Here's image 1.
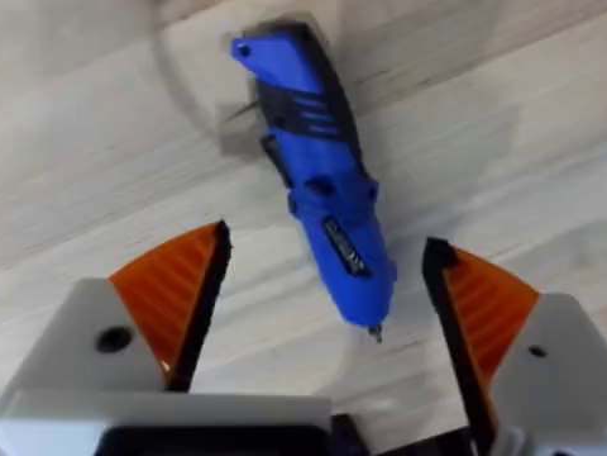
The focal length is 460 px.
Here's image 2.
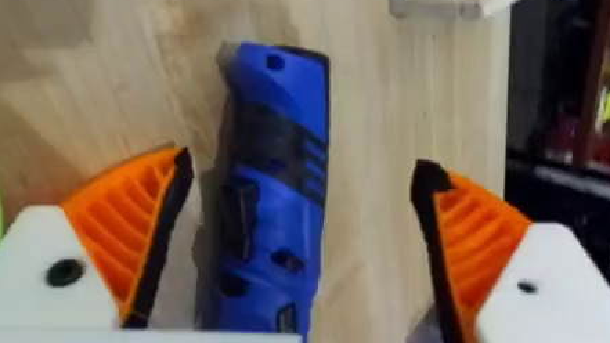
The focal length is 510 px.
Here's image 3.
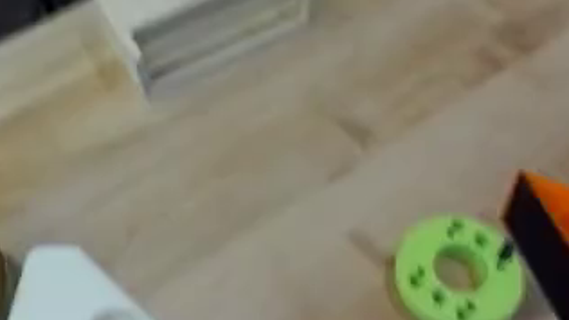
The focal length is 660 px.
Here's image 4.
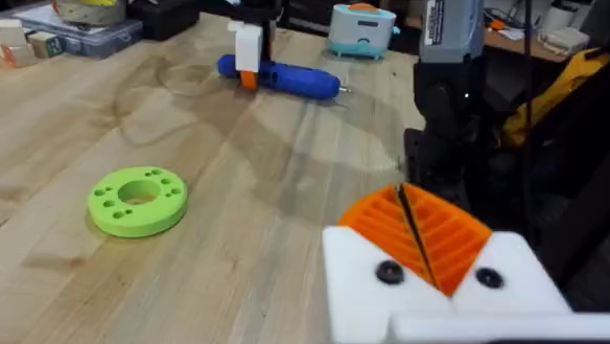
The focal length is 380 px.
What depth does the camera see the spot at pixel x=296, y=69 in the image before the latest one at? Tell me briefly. Around 24.3 inches.
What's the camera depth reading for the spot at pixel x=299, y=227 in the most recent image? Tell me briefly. Around 15.4 inches.
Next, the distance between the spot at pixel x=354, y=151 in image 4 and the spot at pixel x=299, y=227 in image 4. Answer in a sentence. It's about 6.9 inches.
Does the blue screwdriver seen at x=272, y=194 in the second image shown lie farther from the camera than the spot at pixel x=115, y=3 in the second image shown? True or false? true
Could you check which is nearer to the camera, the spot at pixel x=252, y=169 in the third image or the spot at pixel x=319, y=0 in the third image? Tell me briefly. Closer: the spot at pixel x=252, y=169 in the third image
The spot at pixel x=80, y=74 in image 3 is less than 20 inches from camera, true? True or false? false
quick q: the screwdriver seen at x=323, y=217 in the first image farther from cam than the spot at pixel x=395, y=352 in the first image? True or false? false
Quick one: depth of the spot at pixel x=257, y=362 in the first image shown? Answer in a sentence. It's about 15.1 inches away.
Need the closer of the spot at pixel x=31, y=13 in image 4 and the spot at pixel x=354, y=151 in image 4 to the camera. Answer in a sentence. The spot at pixel x=354, y=151 in image 4 is in front.
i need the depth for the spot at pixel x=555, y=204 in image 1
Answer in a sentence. The depth is 12.7 inches.
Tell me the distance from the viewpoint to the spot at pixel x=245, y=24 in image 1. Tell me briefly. Roughly 10.5 inches from the viewpoint.
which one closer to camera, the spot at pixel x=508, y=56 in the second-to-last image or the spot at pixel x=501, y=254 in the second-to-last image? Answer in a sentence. Pretty sure it's the spot at pixel x=501, y=254 in the second-to-last image.
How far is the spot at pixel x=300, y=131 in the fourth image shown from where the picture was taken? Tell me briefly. Around 21.5 inches.
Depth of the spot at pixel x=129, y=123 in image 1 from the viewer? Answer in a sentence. The camera is 11.4 inches from the spot at pixel x=129, y=123 in image 1.
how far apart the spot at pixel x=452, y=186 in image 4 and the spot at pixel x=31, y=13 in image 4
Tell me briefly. About 28.9 inches apart.
